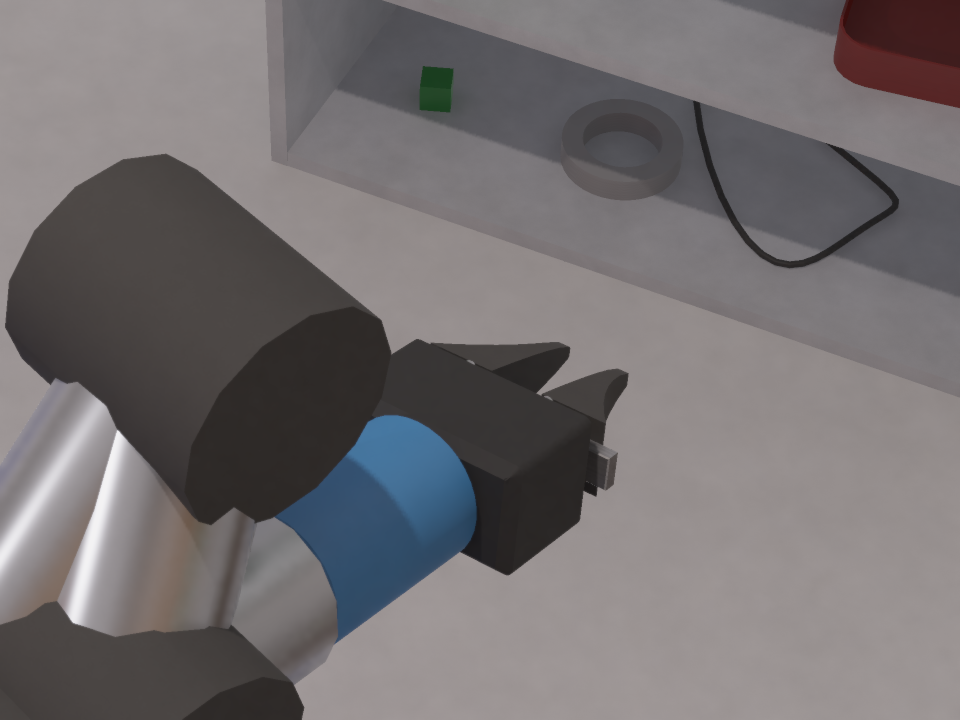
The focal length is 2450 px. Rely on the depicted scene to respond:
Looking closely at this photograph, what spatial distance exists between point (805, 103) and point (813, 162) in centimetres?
30.8

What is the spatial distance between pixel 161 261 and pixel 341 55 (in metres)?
1.70

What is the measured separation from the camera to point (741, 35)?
2.09 metres

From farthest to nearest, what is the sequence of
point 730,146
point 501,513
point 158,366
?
point 730,146
point 501,513
point 158,366

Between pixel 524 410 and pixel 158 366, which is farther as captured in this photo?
pixel 524 410

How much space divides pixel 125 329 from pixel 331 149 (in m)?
1.65

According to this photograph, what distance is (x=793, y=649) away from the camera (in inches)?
77.84

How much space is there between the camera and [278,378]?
68.7cm

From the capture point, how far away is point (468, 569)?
202.0cm

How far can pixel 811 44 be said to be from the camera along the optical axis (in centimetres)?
208.9

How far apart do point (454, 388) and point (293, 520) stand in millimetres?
103

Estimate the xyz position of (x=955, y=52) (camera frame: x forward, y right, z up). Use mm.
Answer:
(2083, 404, 262)

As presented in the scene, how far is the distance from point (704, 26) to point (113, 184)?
1.44 meters

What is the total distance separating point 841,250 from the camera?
226.2cm

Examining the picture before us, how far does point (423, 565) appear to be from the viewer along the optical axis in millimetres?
808

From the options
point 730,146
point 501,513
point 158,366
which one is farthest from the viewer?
point 730,146

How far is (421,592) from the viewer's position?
2003 mm

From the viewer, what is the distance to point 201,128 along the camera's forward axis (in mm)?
2368

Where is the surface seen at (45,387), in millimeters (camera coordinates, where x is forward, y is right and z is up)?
(2138, -379, -24)

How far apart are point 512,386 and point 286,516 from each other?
11.7 cm

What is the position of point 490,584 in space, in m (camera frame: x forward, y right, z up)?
(2.011, 0.009, -0.184)

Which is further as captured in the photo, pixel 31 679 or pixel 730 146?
pixel 730 146

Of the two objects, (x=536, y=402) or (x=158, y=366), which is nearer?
(x=158, y=366)
